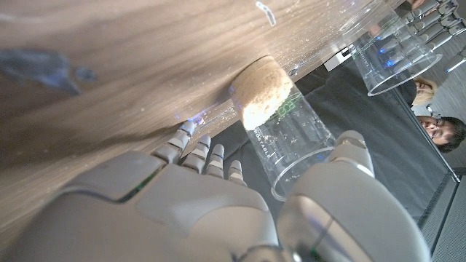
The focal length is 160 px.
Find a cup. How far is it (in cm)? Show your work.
Position in the image: (293, 139)
Edge pixels: (252, 143), (307, 103)
Size in the image = sqrt((307 - 252)**2 + (143 - 103)**2) = 68 px
Real size ~ 7.0 cm
Distance from the camera = focal length * real size / size in the image = 160 * 7.0 / 68 = 16.5 cm
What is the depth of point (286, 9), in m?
0.11
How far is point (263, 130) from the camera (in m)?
0.17
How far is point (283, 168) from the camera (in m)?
0.16
